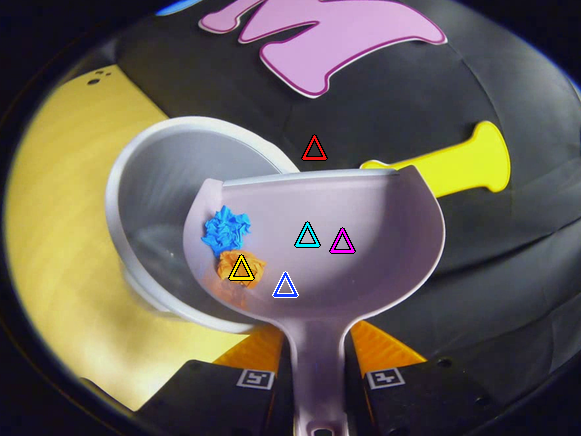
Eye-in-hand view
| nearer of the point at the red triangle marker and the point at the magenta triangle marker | The point at the magenta triangle marker |
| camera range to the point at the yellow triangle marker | 15.6 cm |
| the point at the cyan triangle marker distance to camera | 16.4 cm |
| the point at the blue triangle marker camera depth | 15.0 cm |
